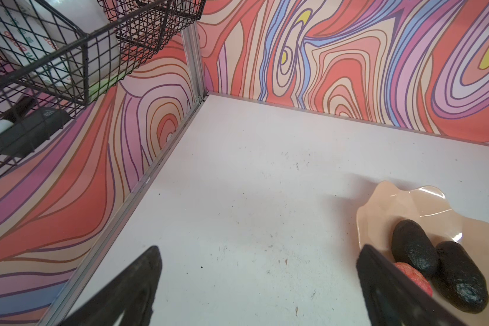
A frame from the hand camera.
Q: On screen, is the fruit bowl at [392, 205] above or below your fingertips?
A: above
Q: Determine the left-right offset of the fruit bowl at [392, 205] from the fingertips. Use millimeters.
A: right: 265 mm
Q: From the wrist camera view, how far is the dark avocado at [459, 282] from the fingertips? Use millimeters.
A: 383 mm
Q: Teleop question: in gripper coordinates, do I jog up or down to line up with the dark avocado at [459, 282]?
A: down
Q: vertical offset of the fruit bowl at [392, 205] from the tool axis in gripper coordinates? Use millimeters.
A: down: 178 mm
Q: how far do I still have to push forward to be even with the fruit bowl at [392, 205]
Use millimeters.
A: 230 mm
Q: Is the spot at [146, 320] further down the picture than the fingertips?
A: yes
